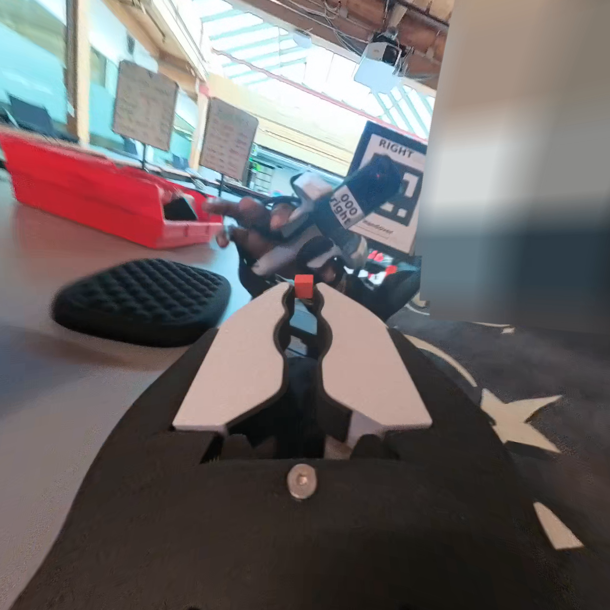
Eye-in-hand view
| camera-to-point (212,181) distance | 3.91 m |
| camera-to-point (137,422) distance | 0.06 m |
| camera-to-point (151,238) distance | 0.42 m |
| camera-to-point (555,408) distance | 0.13 m |
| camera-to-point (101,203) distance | 0.41 m |
